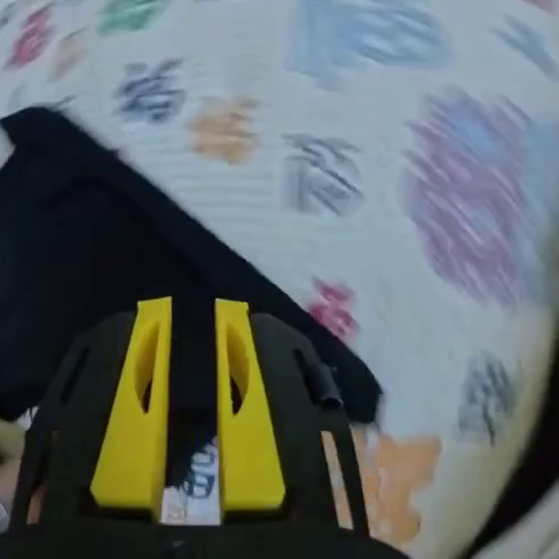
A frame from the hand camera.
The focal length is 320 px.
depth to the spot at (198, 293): 11.1 in
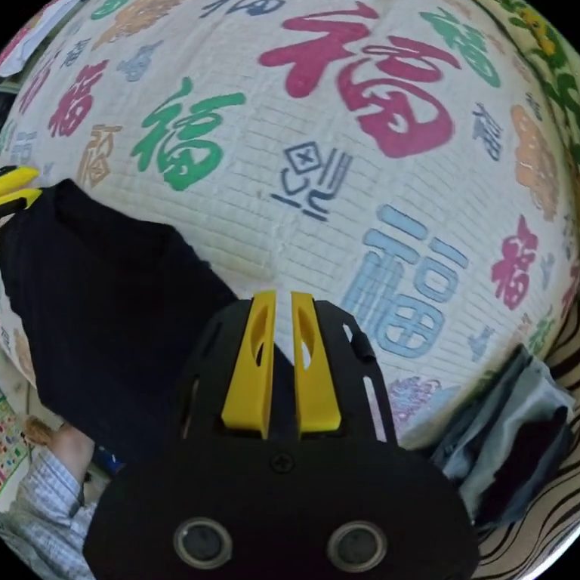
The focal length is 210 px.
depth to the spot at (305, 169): 6.4 in
